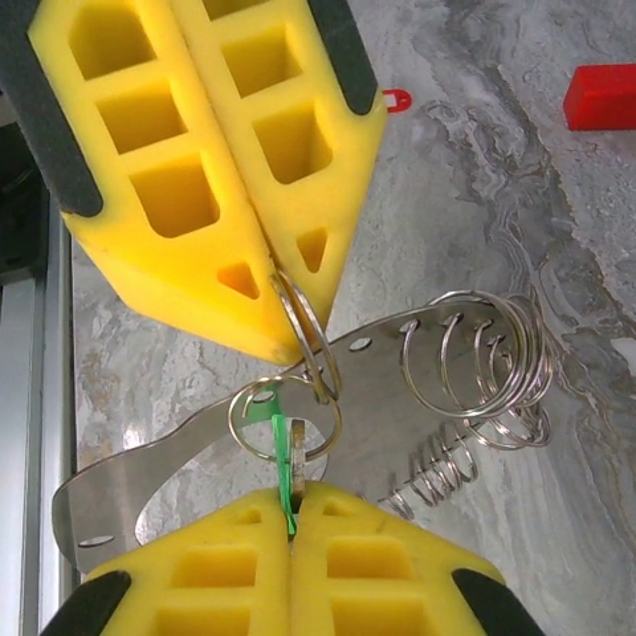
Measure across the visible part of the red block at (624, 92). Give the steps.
Real size ≈ 4.0 cm
Edges: (624, 63), (626, 128)
Apparent size = √((626 - 624)² + (128 - 63)²) = 65 px
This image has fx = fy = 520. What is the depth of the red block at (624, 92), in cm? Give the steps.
Distance = focal length × real size / apparent size = 520 × 4.0 / 65 = 32.0 cm
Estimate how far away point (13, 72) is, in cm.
6.9
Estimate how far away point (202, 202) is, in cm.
8.2
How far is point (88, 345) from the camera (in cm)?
30.4
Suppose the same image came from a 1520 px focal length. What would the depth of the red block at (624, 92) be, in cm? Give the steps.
Distance = focal length × real size / apparent size = 1520 × 4.0 / 65 = 93.5 cm
